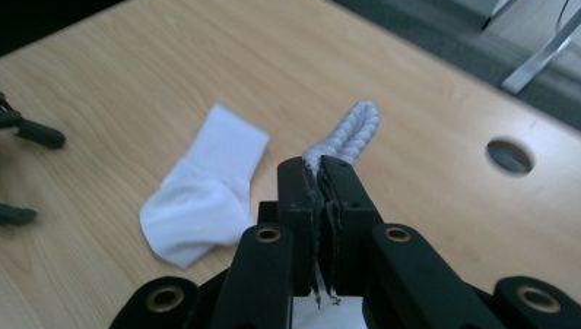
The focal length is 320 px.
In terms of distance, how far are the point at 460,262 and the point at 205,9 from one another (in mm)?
486

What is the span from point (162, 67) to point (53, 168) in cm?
18.1

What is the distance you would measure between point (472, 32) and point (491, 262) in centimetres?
160.4

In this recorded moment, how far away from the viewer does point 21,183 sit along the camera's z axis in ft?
1.062

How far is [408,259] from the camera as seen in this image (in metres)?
0.062

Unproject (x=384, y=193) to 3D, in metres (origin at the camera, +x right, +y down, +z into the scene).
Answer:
(0.097, 0.030, 0.331)

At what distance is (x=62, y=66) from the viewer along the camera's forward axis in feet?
1.370

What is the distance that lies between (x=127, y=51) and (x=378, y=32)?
1.192ft

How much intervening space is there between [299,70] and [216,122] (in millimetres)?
145

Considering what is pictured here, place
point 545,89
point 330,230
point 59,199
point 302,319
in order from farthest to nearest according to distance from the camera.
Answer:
point 545,89, point 59,199, point 302,319, point 330,230

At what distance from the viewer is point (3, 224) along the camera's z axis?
0.980ft

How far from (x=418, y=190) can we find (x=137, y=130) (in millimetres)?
319

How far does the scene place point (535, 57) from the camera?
1.381 metres

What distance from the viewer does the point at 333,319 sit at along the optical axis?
0.254m

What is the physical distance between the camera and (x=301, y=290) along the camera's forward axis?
8.0 centimetres

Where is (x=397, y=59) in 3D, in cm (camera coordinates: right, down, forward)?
(15.0, -14.7, 44.5)

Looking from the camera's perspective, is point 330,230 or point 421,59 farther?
point 421,59

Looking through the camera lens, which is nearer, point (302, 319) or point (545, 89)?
point (302, 319)

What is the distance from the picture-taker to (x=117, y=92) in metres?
0.395

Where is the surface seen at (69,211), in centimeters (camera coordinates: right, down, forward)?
(-22.0, 4.6, 30.9)

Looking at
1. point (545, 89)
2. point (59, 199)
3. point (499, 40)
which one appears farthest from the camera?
point (499, 40)

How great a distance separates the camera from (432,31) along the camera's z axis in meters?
1.542

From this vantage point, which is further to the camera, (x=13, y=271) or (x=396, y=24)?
(x=396, y=24)
